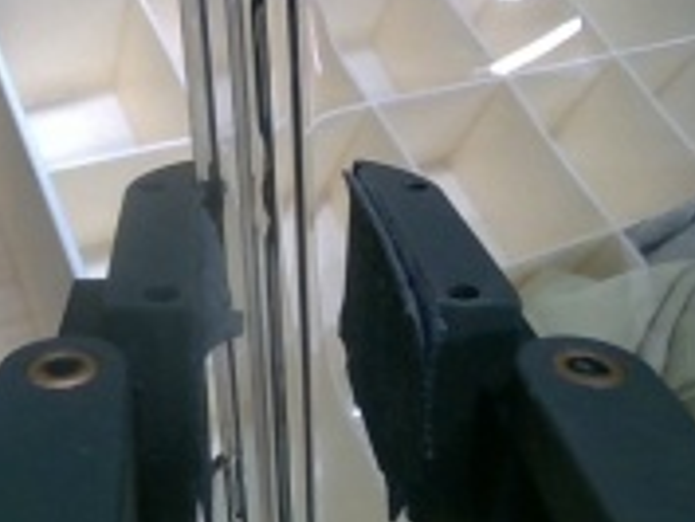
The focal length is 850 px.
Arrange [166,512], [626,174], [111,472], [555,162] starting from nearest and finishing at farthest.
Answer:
[111,472], [166,512], [555,162], [626,174]

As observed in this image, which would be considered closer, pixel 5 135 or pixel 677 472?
pixel 677 472

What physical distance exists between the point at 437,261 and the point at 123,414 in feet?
0.12

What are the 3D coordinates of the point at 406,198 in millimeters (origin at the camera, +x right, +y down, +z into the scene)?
(6, -7, 99)

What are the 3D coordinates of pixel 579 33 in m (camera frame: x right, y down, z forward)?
(0.088, -0.089, 0.342)

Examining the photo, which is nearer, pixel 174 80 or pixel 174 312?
pixel 174 312

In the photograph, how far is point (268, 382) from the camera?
9.5 cm

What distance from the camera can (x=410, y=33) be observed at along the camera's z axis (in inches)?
13.09

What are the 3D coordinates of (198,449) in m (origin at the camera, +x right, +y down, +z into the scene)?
(-0.014, 0.018, 0.081)

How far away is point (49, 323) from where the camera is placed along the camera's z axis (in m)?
0.23

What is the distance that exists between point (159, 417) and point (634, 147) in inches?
11.51

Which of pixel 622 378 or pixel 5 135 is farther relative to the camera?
pixel 5 135

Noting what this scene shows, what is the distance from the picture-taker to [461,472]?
8.3 cm

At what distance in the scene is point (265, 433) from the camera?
0.10 m

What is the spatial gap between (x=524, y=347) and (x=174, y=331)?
31mm

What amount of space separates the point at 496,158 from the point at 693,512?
258 millimetres

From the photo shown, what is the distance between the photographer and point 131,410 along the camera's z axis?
69mm

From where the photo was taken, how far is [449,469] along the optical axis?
0.08 metres

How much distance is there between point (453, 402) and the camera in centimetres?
8.0

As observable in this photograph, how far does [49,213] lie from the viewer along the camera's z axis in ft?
0.59

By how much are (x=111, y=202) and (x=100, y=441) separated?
0.620ft

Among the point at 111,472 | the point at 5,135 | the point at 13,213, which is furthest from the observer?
the point at 13,213
